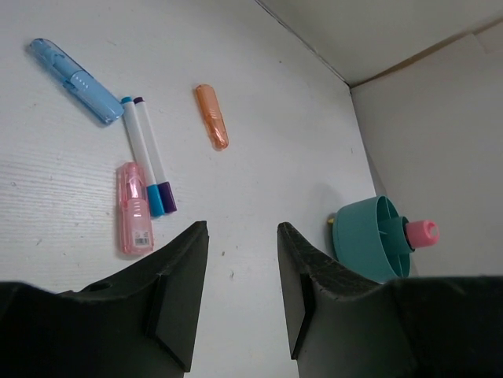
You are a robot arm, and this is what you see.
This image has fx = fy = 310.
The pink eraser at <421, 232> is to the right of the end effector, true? Yes.
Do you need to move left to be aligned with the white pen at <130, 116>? Yes.
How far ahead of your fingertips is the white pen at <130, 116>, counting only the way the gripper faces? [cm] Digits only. 17.0
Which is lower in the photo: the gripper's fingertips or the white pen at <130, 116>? The gripper's fingertips.
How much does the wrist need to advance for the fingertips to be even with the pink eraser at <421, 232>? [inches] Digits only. 6.8
